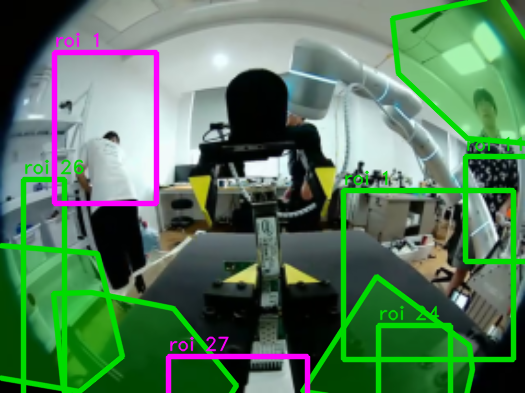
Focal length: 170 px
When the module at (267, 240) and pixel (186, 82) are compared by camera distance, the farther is pixel (186, 82).
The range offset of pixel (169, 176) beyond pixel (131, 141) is 1.05 metres.
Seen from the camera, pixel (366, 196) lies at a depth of 1.94 metres.
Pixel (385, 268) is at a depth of 0.37 metres.
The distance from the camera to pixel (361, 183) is 2.04 metres.
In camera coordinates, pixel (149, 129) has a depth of 2.02 metres.
